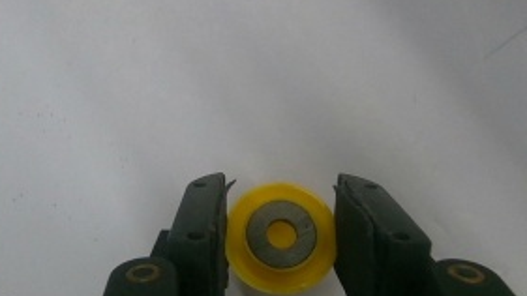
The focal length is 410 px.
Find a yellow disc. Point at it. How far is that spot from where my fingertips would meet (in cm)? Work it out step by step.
Where the fingertips would meet: at (281, 222), depth ≈ 11.2 cm
Yellow disc: at (284, 280), depth ≈ 8.6 cm
Forward = object depth - fingertip depth = 8.6 - 11.2 = -2.6 cm
Right of the fingertips ≈ -0.1 cm
Down from the fingertips ≈ 1.1 cm
Straight-line distance = √(forward² + right² + down²) = √((-2.6)² + (-0.1)² + 1.1²) = 2.8 cm
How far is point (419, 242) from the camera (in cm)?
6.9
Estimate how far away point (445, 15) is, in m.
0.139
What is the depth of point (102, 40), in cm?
13.9
